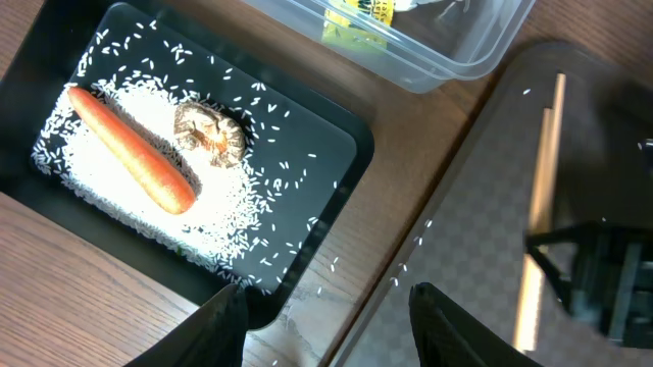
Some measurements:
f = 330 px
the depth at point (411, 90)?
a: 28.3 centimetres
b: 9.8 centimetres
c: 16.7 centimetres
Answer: a
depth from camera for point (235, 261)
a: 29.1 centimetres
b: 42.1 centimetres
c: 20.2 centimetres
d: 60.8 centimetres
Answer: a
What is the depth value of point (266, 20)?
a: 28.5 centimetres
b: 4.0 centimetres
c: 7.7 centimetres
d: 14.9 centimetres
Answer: a
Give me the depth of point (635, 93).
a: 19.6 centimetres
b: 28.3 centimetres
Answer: b
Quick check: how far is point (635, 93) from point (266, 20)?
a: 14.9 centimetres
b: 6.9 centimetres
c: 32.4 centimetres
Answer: c
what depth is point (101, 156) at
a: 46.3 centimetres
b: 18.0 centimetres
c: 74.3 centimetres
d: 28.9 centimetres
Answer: d
